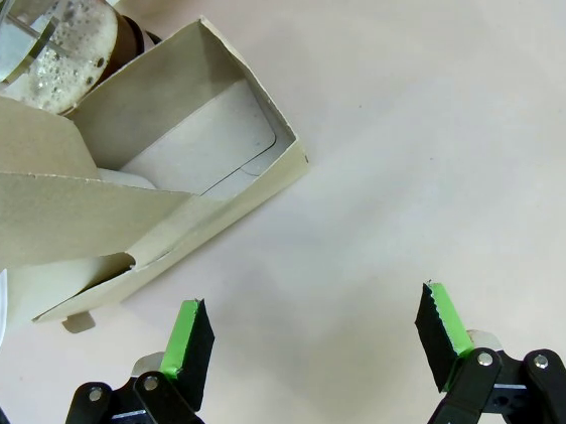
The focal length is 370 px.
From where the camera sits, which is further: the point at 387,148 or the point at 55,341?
the point at 55,341

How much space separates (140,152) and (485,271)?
0.264 m

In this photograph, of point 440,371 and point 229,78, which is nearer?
point 440,371

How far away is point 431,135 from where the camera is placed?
231 millimetres

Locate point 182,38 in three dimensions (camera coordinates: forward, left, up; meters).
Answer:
(0.173, 0.053, 0.091)

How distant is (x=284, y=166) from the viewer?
199mm

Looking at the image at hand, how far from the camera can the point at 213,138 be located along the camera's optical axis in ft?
0.838

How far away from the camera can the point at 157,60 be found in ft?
0.583

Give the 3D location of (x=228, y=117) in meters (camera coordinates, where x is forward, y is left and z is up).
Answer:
(0.254, 0.040, 0.068)

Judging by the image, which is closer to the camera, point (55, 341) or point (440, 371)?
point (440, 371)

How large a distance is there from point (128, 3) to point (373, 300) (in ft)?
1.064

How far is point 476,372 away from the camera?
82 millimetres

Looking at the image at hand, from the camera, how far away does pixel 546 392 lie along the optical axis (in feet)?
0.231

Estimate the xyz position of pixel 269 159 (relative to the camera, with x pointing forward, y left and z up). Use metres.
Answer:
(0.248, 0.009, 0.036)

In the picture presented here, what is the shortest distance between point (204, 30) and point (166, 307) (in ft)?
0.627

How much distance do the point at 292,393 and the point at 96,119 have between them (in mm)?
222

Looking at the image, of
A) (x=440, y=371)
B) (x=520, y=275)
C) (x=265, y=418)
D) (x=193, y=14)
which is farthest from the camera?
(x=193, y=14)

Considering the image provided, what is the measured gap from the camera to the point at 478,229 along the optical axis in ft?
0.731

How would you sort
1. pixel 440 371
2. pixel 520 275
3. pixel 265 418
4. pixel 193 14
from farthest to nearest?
pixel 193 14 → pixel 265 418 → pixel 520 275 → pixel 440 371

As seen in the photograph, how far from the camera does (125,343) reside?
10.28 inches

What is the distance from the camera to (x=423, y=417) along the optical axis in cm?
22.1

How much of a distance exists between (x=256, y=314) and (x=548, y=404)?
199 mm

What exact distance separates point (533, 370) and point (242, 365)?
0.204 meters
